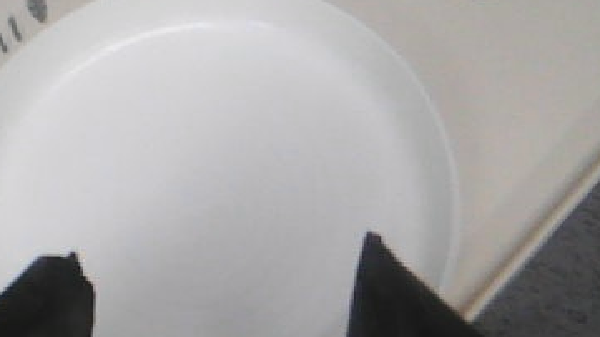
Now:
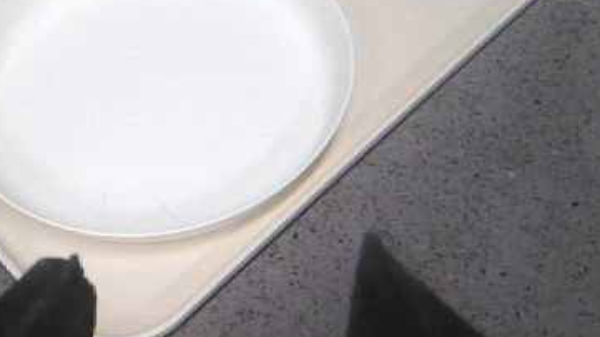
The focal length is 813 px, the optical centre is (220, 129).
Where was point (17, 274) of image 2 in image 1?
out of view
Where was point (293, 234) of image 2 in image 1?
out of view
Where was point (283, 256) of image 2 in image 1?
out of view
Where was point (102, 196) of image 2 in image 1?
out of view
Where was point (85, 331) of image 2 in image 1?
on the gripper
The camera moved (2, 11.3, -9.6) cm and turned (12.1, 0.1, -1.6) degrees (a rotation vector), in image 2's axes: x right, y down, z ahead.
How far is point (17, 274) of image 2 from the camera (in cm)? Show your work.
Same point in image 1: out of view, so can't triangulate
Estimated depth: about 32.2 cm
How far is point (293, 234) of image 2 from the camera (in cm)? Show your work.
Same point in image 1: out of view, so can't triangulate
Estimated depth: about 33.6 cm
